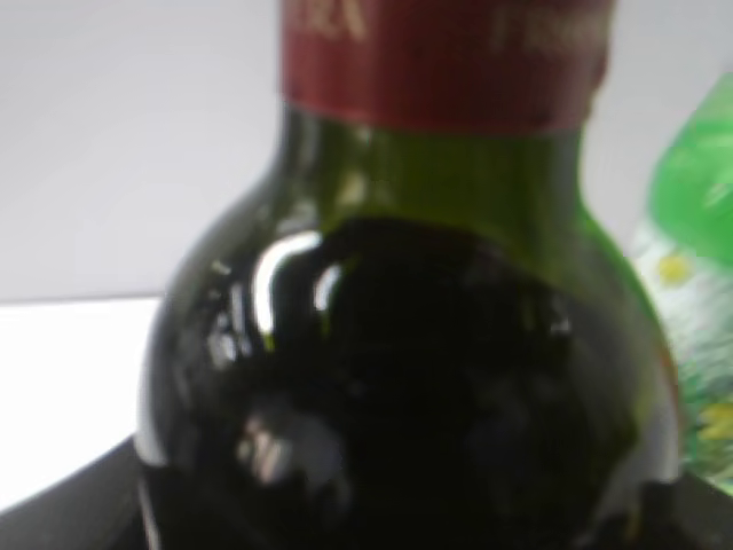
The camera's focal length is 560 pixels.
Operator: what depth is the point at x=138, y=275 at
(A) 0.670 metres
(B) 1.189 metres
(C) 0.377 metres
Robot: (C)
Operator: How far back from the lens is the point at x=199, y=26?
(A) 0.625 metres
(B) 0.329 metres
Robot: (B)
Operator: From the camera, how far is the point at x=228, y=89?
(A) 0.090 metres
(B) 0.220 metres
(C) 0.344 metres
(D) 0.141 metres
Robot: (C)
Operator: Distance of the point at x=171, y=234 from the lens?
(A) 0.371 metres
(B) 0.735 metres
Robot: (A)
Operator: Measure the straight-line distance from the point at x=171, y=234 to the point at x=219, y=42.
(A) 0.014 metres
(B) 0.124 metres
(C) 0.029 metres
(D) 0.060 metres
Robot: (B)
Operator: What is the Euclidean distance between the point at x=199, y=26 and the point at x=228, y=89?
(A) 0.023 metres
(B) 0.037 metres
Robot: (B)
